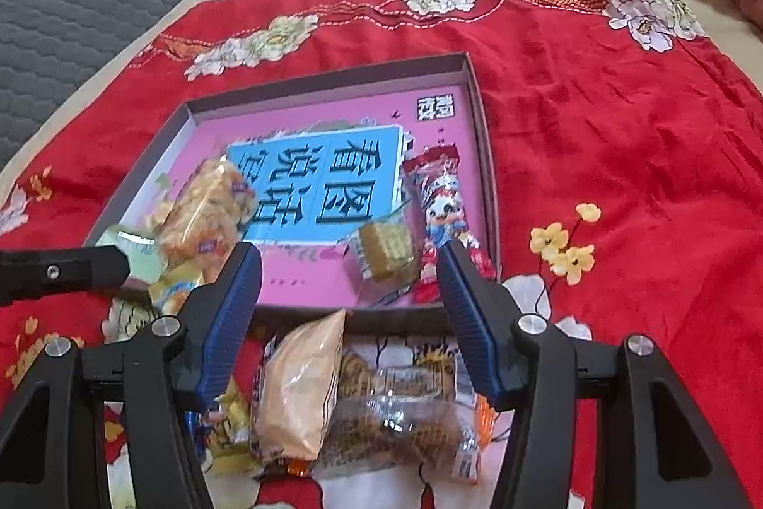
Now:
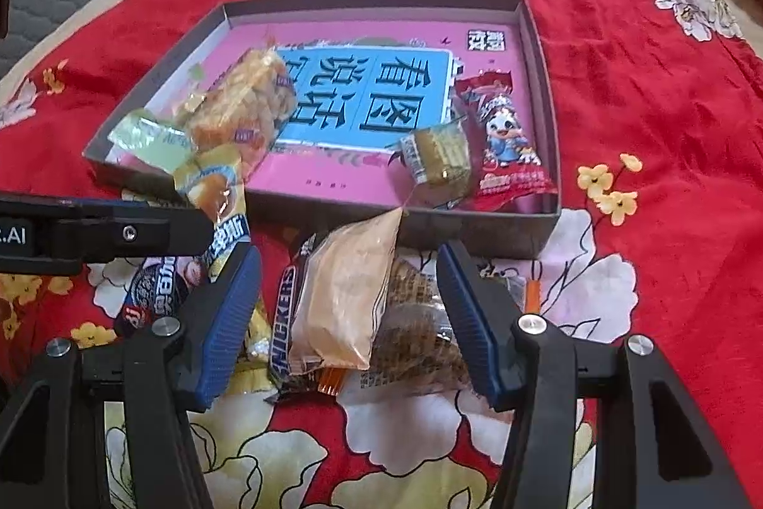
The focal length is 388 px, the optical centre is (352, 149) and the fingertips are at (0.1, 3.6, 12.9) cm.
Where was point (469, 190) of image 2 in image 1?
[414, 279]
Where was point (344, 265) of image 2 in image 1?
[293, 370]
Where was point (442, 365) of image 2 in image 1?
[396, 444]
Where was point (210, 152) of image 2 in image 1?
[177, 270]
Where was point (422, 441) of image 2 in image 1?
[388, 508]
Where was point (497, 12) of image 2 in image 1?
[444, 74]
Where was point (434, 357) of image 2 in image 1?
[385, 440]
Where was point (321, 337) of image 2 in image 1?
[278, 432]
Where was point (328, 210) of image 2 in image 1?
[282, 314]
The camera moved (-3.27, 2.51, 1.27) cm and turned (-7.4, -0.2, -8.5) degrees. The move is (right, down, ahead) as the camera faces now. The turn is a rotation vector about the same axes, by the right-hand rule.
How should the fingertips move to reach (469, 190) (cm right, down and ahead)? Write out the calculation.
Match in image 1: (414, 279)
Lens distortion: small
Without the rotation = (414, 279) rotated by (7.4, 0.2, 8.5) degrees = (398, 233)
Parallax in x = 398 - 469 = -71 px
Pixels from centre = 398 - 352 = 46 px
Depth = (focal length × move right - pixels from centre × move ahead) / parallax = (388 × (-3.27) - 46 × 1.27) / (-71) = (-1268.76 - 58.42) / (-71) = -1327.18 / (-71) = 18.7 cm
Right of the camera ≈ 5.9 cm
Down from the camera ≈ 2.1 cm
From the fingertips = (right, down, depth) - fingertips = (5.9, 2.1, 18.7) - (0.1, 3.6, 12.9) = (5.8, -1.5, 5.8) cm
Would the fingertips close on that exact spot? no
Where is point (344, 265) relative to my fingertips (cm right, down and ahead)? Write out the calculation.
Match in image 1: (293, 370)
Lens distortion: too large to triangulate
Estimated depth ≈ 13.7 cm
Right of the camera = (x - centre x) × depth / focal length = (344 - 352) × 13.7 / 388 = -0.3 cm
Down from the camera = (y - centre y) × depth / focal length = (265 - 149) × 13.7 / 388 = 4.1 cm
From the fingertips = (right, down, depth) - fingertips = (-0.3, 4.1, 13.7) - (0.1, 3.6, 12.9) = (-0.4, 0.5, 0.8) cm
Would the fingertips close on that exact spot? maybe
